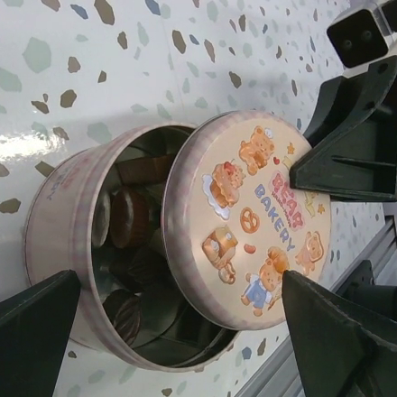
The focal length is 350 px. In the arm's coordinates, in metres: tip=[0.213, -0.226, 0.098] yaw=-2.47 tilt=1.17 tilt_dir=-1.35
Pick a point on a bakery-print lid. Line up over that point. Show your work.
Bakery-print lid: at (251, 221)
Where the gripper would land: (74, 274)
Error right in the image ≈ 0.051 m
Error up in the image ≈ 0.029 m
Image right, in the arm's axes = (cos(yaw), sin(yaw)) = (cos(-2.47), sin(-2.47)) = (-0.783, -0.622)
Image up, in the arm's axes = (-sin(yaw), cos(yaw)) = (0.622, -0.783)
Move = error right · image right + error up · image up = 0.051 · (-0.783, -0.622) + 0.029 · (0.622, -0.783) = (-0.022, -0.054) m
Target = tip + move = (0.213, -0.226) + (-0.022, -0.054) = (0.191, -0.280) m
Distance to move = √((-0.022)² + (-0.054)²) = 0.058 m
Lined up before moving (within 0.02 m)? 0.058 ≥ 0.02, so no
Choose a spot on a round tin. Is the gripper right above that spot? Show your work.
Round tin: at (53, 243)
Where the gripper would land: (74, 274)
Error right in the image ≈ -0.032 m
Error up in the image ≈ 0.016 m
Image right, in the arm's axes = (cos(yaw), sin(yaw)) = (cos(-2.47), sin(-2.47)) = (-0.783, -0.622)
Image up, in the arm's axes = (-sin(yaw), cos(yaw)) = (0.622, -0.783)
Move = error right · image right + error up · image up = -0.032 · (-0.783, -0.622) + 0.016 · (0.622, -0.783) = (0.035, 0.007) m
Target = tip + move = (0.213, -0.226) + (0.035, 0.007) = (0.248, -0.219) m
Distance to move = √(0.035² + 0.007²) = 0.036 m
Lined up (within 0.02 m)? 0.036 ≥ 0.02, so no
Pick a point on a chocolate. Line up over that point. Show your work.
Chocolate: at (129, 217)
Where the gripper would land: (74, 274)
Error right in the image ≈ 0.015 m
Error up in the image ≈ 0.034 m
Image right, in the arm's axes = (cos(yaw), sin(yaw)) = (cos(-2.47), sin(-2.47)) = (-0.783, -0.622)
Image up, in the arm's axes = (-sin(yaw), cos(yaw)) = (0.622, -0.783)
Move = error right · image right + error up · image up = 0.015 · (-0.783, -0.622) + 0.034 · (0.622, -0.783) = (0.009, -0.036) m
Target = tip + move = (0.213, -0.226) + (0.009, -0.036) = (0.222, -0.262) m
Distance to move = √(0.009² + (-0.036)²) = 0.037 m
Lined up before moving (within 0.02 m)? 0.037 ≥ 0.02, so no
